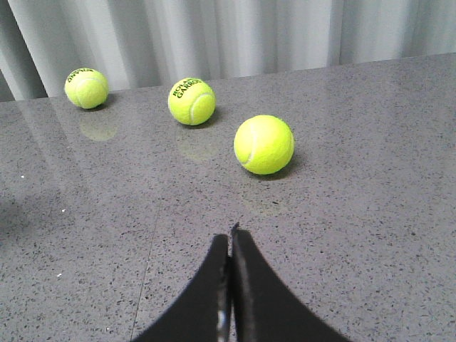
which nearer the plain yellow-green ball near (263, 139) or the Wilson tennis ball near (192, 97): plain yellow-green ball
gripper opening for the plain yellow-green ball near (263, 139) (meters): 0.065
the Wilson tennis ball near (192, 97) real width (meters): 0.066
